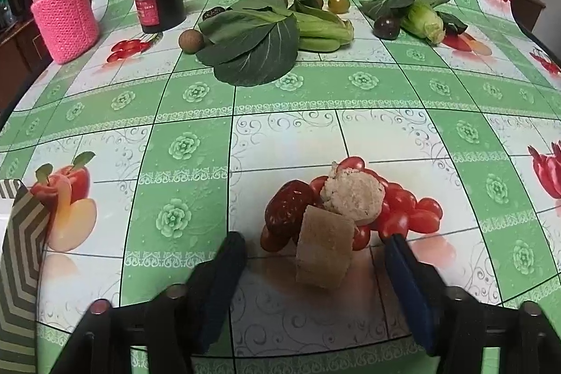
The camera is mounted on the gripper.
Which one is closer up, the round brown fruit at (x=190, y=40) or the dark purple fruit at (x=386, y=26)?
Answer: The round brown fruit.
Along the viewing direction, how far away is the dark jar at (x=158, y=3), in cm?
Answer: Roughly 23 cm.
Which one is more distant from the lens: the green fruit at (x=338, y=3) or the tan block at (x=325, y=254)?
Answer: The green fruit.
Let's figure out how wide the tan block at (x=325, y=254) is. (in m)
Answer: Roughly 0.02 m.
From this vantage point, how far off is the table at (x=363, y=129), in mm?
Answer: Roughly 175 mm.
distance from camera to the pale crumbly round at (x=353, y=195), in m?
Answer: Roughly 0.13 m.
